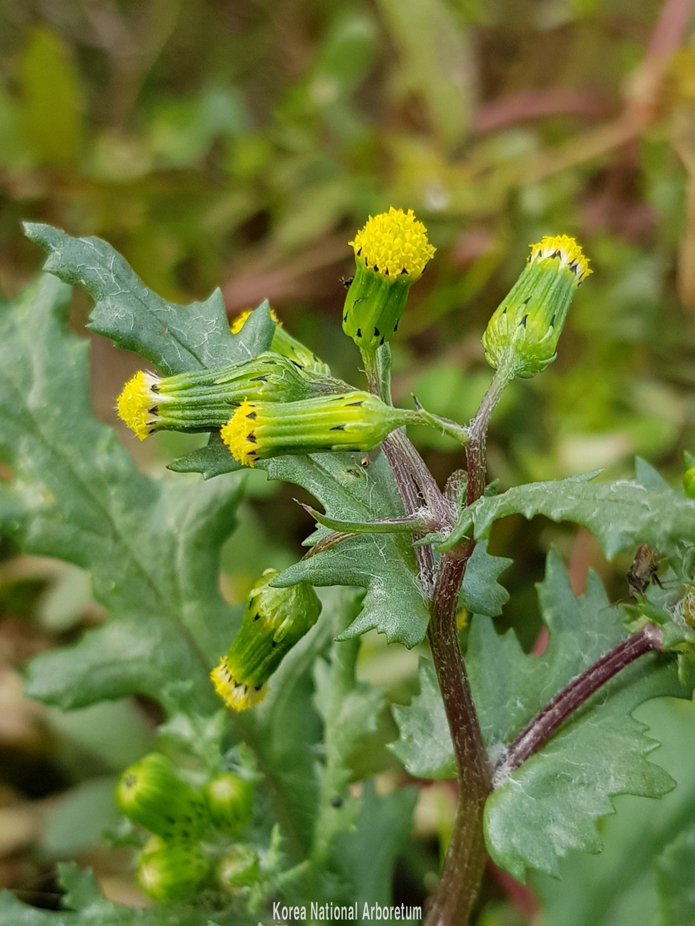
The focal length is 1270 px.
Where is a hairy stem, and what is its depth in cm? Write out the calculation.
Position in the image: (577, 698)
Edges: (495, 770), (656, 626)
Size in the image = sqrt((656 - 495)**2 + (770 - 626)**2) = 216 px
Actual size ~ 1.3 cm
Distance from the camera = focal length * actual size / size in the image = 1270 * 1.3 / 216 = 7.6 cm
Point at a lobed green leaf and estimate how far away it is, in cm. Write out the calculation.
Position in the image: (148, 310)
Edges: (24, 230), (246, 359)
Size in the image = sqrt((246 - 24)**2 + (359 - 230)**2) = 257 px
Actual size ~ 1.5 cm
Distance from the camera = focal length * actual size / size in the image = 1270 * 1.5 / 257 = 7.4 cm
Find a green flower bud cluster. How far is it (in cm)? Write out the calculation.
Position in the image: (215, 393)
Edges: (119, 410), (343, 384)
Size in the image = sqrt((343 - 119)**2 + (410 - 384)**2) = 226 px
Actual size ~ 1.3 cm
Distance from the camera = focal length * actual size / size in the image = 1270 * 1.3 / 226 = 7.3 cm
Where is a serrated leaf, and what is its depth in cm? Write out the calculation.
Position in the image: (573, 751)
Edges: (520, 879), (592, 573)
Size in the image = sqrt((592 - 520)**2 + (879 - 573)**2) = 314 px
Actual size ~ 2.0 cm
Distance from the camera = focal length * actual size / size in the image = 1270 * 2.0 / 314 = 8.1 cm
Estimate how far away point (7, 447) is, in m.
0.10
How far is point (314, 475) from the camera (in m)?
0.07
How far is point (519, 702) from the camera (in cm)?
8.4
